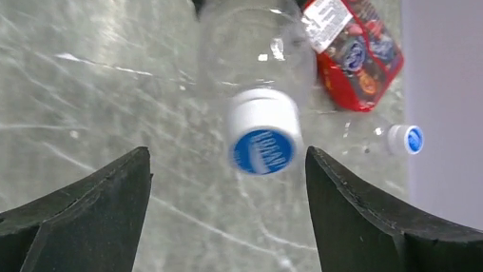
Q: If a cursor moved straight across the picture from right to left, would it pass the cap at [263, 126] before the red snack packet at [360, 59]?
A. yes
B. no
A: B. no
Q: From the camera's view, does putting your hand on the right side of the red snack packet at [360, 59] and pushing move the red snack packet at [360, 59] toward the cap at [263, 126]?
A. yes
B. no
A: A. yes
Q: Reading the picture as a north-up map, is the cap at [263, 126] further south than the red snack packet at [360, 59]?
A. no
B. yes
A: B. yes
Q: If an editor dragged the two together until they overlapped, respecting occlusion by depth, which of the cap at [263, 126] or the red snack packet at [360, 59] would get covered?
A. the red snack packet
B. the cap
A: A. the red snack packet
